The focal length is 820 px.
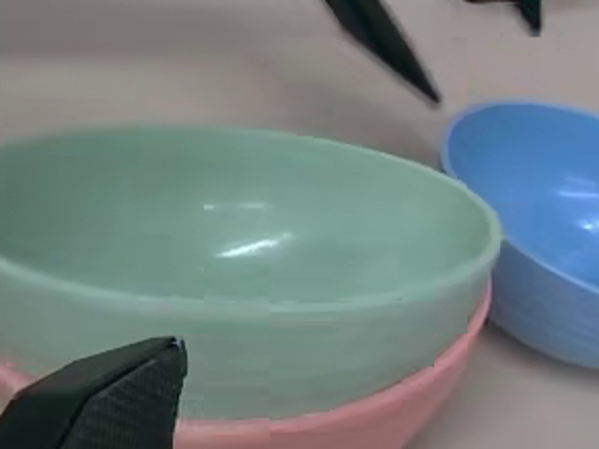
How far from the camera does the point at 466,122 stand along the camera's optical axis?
0.326 metres

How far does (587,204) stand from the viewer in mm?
356

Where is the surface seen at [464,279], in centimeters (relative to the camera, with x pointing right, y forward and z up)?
(4.0, 19.5, -1.3)

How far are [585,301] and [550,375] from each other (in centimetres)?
4.7

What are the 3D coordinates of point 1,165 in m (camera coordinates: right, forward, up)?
(-0.084, 0.243, 0.016)

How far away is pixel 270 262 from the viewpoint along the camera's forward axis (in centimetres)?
28.7

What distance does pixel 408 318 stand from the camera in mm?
186

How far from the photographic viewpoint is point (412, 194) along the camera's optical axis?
27.0 centimetres

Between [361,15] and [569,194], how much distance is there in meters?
0.127

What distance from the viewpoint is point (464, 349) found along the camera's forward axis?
0.693ft

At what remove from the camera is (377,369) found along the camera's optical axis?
0.188m

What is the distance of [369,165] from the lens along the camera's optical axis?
27.8 cm

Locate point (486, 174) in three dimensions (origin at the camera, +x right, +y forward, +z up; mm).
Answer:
(80, 343, 21)

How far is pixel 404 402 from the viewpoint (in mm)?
196
